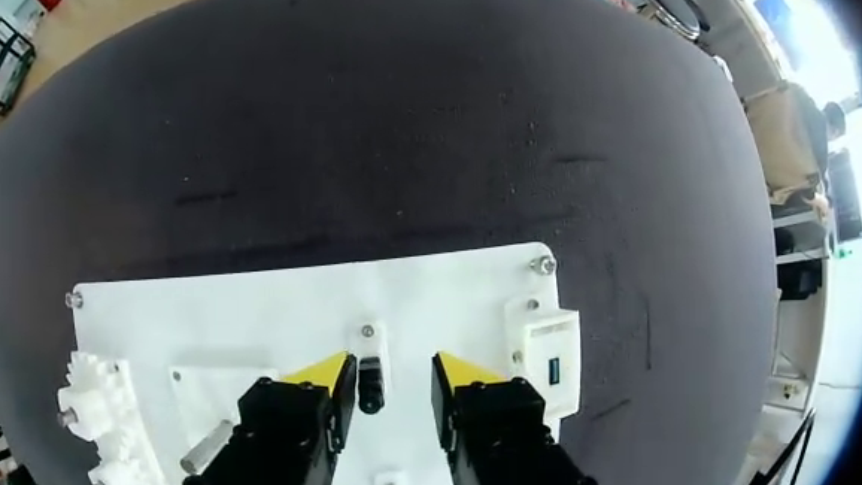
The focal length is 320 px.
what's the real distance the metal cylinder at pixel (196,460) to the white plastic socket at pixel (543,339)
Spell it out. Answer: One hundred forty-nine millimetres.
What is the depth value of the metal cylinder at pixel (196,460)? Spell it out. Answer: Seventy-eight millimetres.
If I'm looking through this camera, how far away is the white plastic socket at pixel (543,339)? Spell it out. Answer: One hundred nineteen millimetres.
